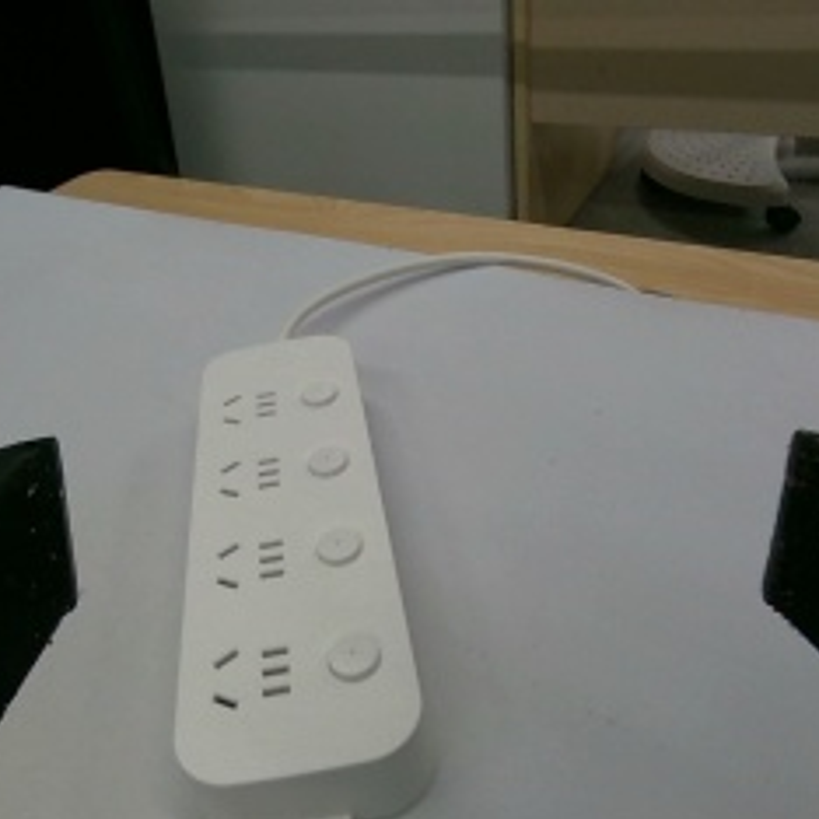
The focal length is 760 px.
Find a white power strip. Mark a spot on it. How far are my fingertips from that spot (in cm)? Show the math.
Where the fingertips would meet: pixel (408, 464), depth: about 11.2 cm
White power strip: pixel (302, 743), depth: about 19.5 cm
Ahead = object depth - fingertip depth = 19.5 - 11.2 = 8.3 cm
Right of the fingertips: about -2.1 cm
Down from the fingertips: about 7.7 cm
Distance = sqrt(ahead^2 + right^2 + down^2) = sqrt(8.3^2 + (-2.1)^2 + 7.7^2) = 11.5 cm
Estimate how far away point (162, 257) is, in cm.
52.5
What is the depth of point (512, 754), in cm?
21.7
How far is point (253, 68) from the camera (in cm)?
167.4
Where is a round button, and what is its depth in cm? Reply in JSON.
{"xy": [358, 649], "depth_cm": 21.4}
